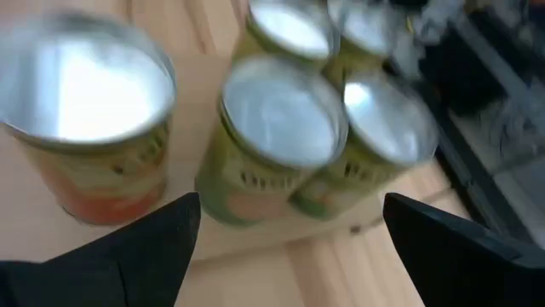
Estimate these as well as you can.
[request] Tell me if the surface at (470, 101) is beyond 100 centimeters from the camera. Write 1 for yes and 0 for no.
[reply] 1
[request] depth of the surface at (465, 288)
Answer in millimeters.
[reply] The depth is 69 millimeters.
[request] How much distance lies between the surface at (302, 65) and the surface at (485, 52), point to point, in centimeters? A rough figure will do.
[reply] Approximately 250 centimeters.
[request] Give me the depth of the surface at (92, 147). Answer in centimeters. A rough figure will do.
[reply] I'd estimate 10 centimeters.
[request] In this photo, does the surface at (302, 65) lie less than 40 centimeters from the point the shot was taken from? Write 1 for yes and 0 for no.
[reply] 1
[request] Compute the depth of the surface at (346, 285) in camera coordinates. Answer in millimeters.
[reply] The surface at (346, 285) sits about 255 millimeters away.
